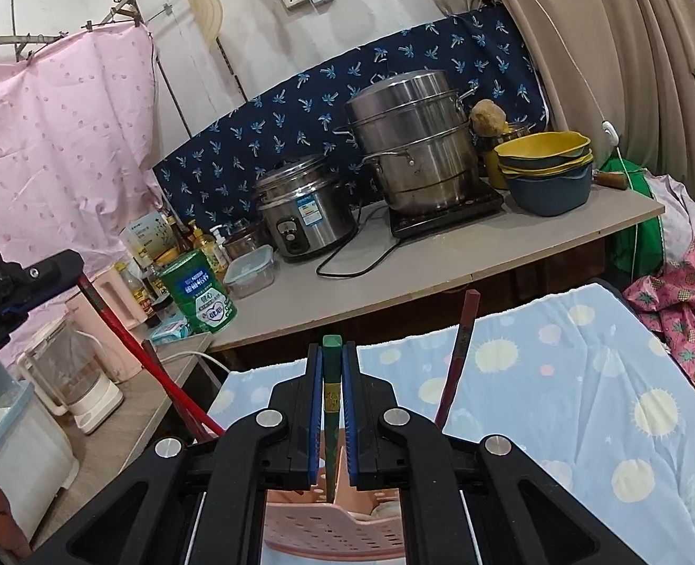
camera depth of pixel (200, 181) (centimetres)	112.4
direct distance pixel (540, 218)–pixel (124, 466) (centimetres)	91.3
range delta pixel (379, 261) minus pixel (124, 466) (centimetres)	36.4
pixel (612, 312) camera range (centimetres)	35.2
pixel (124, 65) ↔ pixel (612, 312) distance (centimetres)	158.3
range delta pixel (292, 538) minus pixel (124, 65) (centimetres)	-61.3
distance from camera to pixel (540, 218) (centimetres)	61.4
